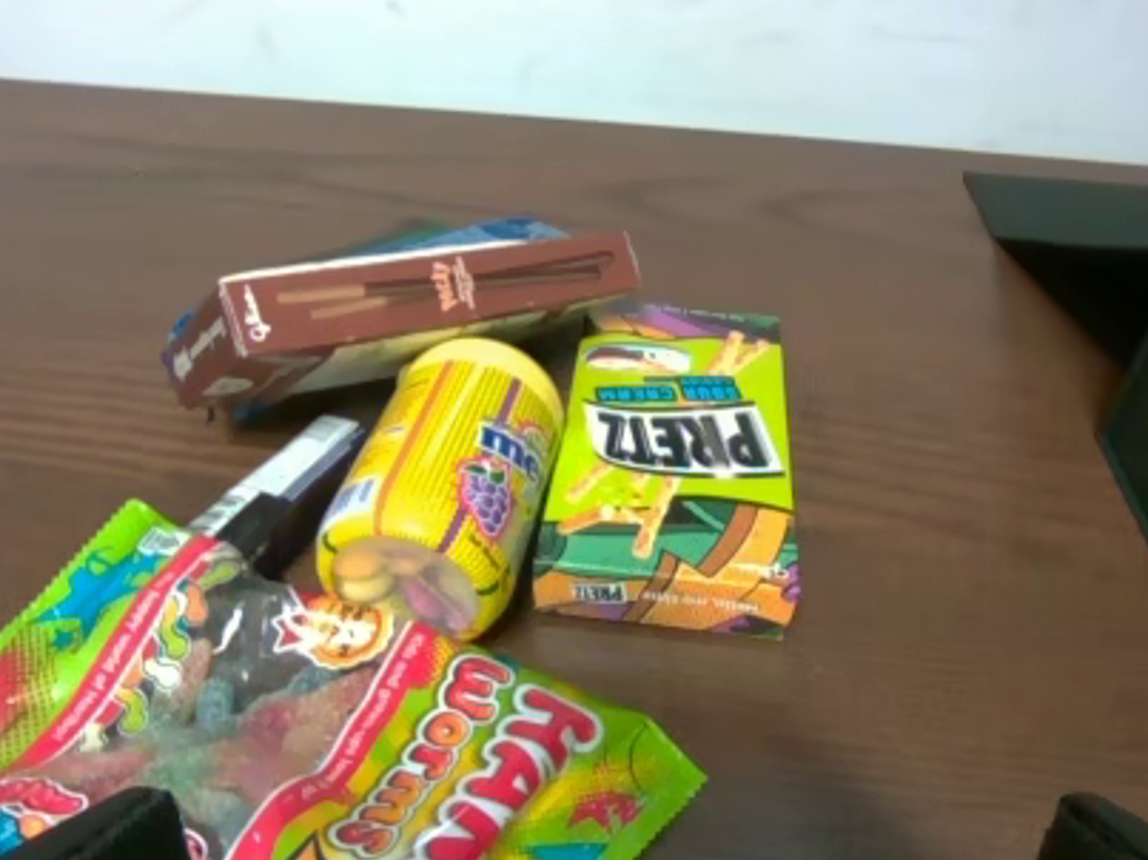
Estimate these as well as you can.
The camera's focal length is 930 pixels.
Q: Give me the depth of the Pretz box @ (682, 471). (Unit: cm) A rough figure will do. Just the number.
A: 30
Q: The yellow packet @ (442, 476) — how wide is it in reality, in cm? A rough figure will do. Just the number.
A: 5
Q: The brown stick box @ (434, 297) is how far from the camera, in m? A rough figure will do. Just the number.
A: 0.29
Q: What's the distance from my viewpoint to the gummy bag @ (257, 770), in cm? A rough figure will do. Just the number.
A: 22
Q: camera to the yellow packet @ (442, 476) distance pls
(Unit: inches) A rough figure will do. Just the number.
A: 10
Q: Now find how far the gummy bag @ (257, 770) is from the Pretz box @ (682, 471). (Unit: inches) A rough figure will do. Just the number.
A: 6
